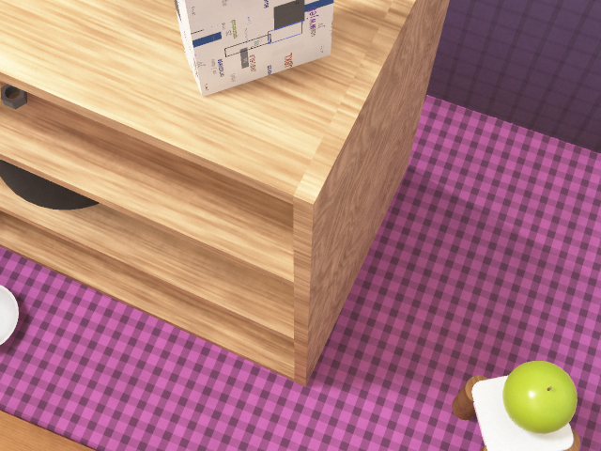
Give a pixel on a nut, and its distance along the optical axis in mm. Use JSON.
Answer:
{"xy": [13, 101], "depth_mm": 755}

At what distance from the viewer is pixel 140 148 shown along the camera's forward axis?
75.0cm

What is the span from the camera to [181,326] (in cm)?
102.3

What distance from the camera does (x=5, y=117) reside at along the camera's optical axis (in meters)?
0.761

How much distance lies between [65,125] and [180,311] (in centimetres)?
33.4

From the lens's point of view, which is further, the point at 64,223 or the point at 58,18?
the point at 64,223

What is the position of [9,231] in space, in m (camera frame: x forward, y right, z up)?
(1.068, -0.346, -0.007)

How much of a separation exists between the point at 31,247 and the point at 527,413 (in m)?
0.592

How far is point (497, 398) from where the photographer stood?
0.916 m

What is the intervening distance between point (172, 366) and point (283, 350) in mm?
127

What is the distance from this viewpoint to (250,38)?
54.5cm

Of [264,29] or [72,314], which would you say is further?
[72,314]

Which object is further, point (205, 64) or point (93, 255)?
point (93, 255)

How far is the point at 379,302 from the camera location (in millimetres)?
1050

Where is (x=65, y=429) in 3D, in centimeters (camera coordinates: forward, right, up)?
(99.1, -25.9, -22.5)

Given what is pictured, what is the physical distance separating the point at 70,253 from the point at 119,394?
17.8 centimetres

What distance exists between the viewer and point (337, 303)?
3.187 ft

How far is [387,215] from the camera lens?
1.094 m
